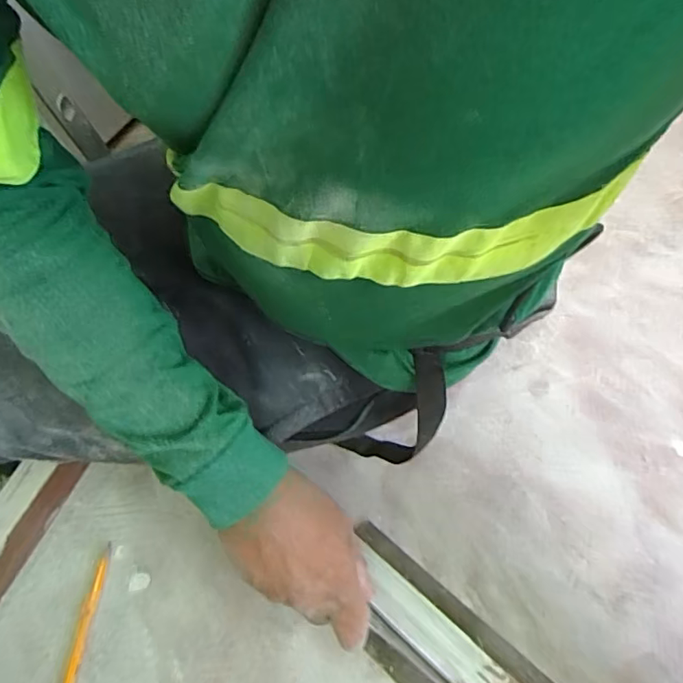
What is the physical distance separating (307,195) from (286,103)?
5.4 cm

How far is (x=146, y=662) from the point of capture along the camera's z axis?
0.416 m

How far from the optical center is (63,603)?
0.448 m

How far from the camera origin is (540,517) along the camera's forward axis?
1.528 ft

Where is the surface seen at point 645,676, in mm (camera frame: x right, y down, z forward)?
(232, 255, 386)

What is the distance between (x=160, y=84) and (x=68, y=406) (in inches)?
12.31

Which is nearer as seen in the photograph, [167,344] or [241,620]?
[167,344]

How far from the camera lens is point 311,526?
36.3cm

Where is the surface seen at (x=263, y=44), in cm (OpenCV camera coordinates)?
(-2.7, -10.5, 18.8)

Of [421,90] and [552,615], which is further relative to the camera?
[552,615]

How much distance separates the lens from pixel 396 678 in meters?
0.396

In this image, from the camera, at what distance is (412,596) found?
0.413 m

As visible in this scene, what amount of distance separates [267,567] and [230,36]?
1.047 feet

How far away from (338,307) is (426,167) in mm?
144

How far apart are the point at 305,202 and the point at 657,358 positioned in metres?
0.475

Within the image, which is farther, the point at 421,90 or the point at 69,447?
the point at 69,447

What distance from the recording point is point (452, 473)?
0.495 metres

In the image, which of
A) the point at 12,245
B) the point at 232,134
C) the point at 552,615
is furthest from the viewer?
the point at 552,615

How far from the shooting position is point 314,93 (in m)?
0.203

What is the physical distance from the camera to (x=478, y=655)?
1.259 ft

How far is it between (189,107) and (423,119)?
10.1cm

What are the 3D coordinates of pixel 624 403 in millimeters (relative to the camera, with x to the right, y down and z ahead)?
(291, 64, 530)

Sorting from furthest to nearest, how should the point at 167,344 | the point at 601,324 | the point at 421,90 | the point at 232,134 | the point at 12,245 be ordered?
the point at 601,324 → the point at 167,344 → the point at 12,245 → the point at 232,134 → the point at 421,90
